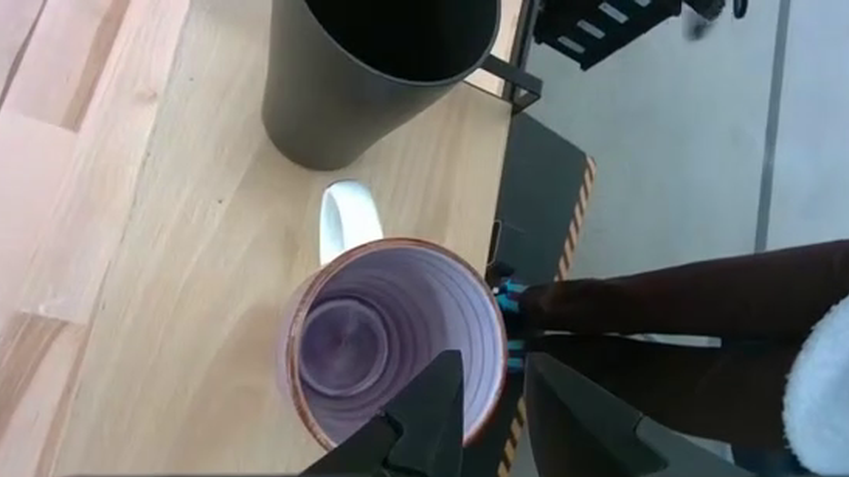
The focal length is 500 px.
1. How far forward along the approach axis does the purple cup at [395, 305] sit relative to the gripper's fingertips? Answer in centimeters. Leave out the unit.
14.6
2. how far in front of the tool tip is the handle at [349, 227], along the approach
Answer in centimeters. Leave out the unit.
9.7
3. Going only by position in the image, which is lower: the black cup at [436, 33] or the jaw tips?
The jaw tips
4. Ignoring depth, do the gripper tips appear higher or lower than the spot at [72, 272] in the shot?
Lower
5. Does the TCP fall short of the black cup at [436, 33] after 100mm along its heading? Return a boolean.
True
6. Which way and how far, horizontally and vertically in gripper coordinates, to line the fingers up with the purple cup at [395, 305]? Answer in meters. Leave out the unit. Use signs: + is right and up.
[-0.039, -0.044]
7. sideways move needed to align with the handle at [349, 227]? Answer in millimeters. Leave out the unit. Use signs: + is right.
-50
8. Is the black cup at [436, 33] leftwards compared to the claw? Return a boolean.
True
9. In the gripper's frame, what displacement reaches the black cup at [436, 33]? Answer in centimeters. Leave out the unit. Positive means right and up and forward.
[-1.6, 8.2, 13.4]
